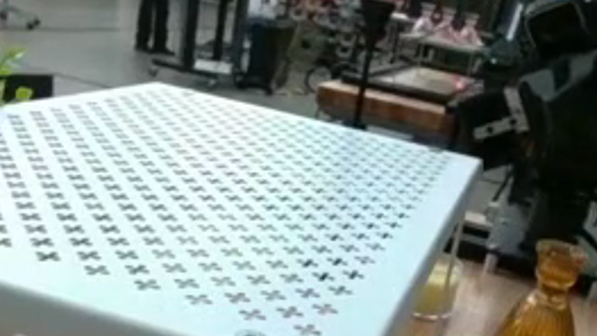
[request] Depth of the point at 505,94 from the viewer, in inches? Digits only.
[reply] 23.3
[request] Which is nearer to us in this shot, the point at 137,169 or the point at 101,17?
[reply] point at 137,169
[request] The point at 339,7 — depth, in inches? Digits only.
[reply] 146.9
